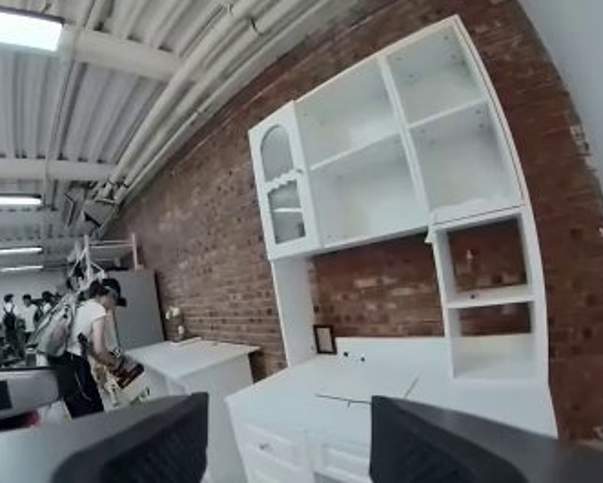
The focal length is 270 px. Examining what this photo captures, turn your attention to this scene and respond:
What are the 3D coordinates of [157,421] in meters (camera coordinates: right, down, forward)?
(-0.041, 0.051, 0.063)

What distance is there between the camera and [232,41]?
1.506 metres

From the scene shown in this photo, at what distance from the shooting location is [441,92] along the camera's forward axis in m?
0.986

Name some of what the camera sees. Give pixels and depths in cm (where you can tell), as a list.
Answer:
- desk (325,409): 77.4 cm
- thin notebook (365,394)

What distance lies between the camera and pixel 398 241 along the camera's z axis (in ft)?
3.965

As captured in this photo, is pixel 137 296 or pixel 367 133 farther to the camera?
pixel 137 296

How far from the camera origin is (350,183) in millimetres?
1245

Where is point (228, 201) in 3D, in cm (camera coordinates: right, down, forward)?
(-53.5, -30.1, 199.2)

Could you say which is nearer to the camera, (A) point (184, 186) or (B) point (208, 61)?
(B) point (208, 61)

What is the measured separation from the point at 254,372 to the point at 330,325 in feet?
2.905

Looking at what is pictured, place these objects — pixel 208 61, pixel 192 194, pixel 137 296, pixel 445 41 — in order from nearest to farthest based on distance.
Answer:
pixel 445 41 → pixel 208 61 → pixel 192 194 → pixel 137 296

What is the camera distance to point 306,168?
1113 millimetres

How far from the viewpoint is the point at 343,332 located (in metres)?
1.387

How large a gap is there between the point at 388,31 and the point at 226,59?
97.6cm

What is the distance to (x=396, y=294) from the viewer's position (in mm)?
1212

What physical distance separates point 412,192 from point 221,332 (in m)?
1.773

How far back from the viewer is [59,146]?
241.2 cm

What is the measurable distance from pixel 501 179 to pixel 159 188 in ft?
9.883
